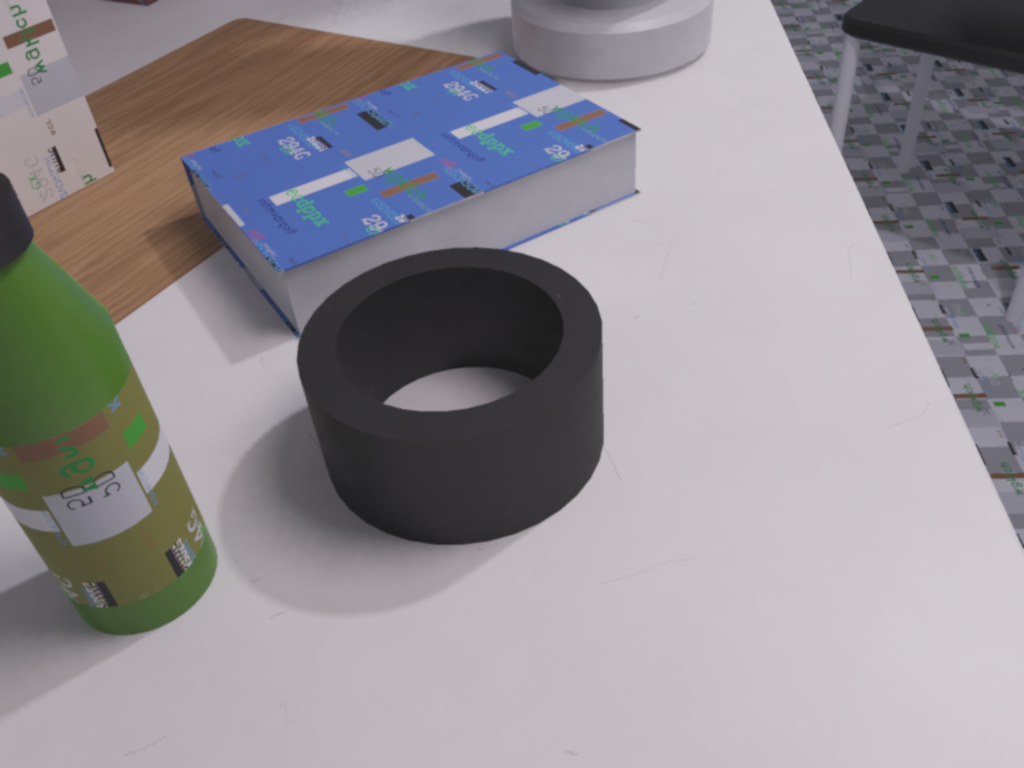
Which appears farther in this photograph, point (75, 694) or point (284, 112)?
point (284, 112)

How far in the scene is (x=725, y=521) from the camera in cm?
30.1

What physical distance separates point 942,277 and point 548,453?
66.21 inches

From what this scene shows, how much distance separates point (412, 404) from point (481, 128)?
0.530 ft

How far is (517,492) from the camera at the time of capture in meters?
0.292

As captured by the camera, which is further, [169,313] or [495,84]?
[495,84]

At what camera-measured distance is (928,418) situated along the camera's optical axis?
1.078 ft

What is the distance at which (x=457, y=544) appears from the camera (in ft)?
0.991

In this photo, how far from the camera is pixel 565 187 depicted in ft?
1.408

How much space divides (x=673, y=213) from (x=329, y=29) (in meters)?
0.341

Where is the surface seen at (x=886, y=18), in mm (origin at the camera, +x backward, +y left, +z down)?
(-1531, -617, -602)

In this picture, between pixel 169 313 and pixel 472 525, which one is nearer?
pixel 472 525

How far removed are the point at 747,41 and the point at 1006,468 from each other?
3.473ft

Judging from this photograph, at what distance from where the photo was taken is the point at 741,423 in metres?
0.334

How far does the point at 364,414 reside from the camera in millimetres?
281

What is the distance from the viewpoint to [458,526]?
0.970 feet

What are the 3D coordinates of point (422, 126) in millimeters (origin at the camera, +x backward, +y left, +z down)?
(-453, 44, -126)
